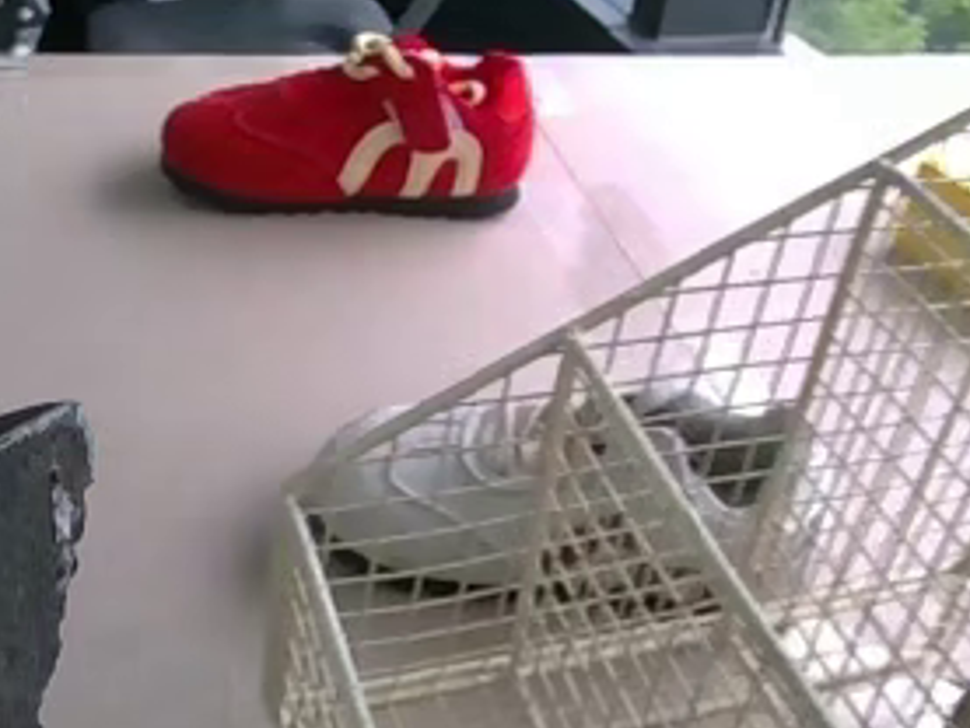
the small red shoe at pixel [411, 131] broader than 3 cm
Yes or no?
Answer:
yes
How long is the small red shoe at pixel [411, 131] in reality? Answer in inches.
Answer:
roughly 6.3 in
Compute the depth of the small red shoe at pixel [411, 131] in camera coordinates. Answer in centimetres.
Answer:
roughly 58.8 cm
